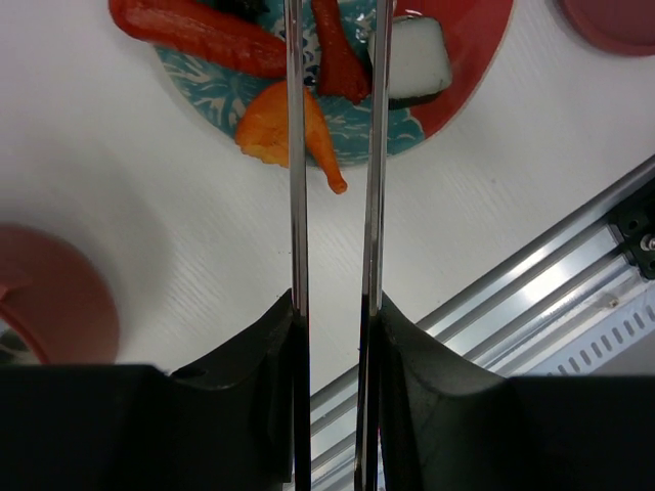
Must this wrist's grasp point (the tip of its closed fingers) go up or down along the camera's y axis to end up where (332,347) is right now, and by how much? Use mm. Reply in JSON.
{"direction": "down", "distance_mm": 59}

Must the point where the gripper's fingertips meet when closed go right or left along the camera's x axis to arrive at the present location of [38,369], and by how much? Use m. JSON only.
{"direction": "left", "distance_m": 0.027}

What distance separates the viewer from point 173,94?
249 mm

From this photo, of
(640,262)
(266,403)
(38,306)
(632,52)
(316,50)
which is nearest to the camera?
(266,403)

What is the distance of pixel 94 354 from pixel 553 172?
1.073 feet

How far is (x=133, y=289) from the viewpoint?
0.924ft

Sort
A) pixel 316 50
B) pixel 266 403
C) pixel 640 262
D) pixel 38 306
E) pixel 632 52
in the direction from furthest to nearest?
pixel 640 262
pixel 632 52
pixel 316 50
pixel 38 306
pixel 266 403

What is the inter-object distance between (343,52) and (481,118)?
108 millimetres

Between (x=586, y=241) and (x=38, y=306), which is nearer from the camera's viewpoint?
(x=38, y=306)

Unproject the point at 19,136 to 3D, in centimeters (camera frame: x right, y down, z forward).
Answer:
(-19.5, -6.8, 24.7)

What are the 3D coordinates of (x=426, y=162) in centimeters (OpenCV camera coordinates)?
(6.5, -5.8, 27.7)

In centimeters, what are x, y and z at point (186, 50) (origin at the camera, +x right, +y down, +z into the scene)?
(-7.7, -10.3, 20.9)

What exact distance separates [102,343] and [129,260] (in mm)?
59

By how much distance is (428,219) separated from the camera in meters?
0.289

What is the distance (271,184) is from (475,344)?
0.205 meters

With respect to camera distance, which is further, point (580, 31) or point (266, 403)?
point (580, 31)

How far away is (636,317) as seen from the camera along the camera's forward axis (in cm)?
32.8

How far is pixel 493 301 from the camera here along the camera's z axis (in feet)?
1.028

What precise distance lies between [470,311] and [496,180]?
0.103 metres

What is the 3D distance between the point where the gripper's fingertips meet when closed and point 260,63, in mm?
143

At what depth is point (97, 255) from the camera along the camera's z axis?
27.2 centimetres

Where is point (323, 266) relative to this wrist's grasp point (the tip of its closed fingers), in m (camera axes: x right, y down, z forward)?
(-0.007, -0.004, 0.142)

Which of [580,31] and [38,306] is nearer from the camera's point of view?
[38,306]

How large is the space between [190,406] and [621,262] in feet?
1.201

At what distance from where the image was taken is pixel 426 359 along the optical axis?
0.082 meters

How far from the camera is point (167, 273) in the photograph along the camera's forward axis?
0.921ft

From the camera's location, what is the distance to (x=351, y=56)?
22.8 cm
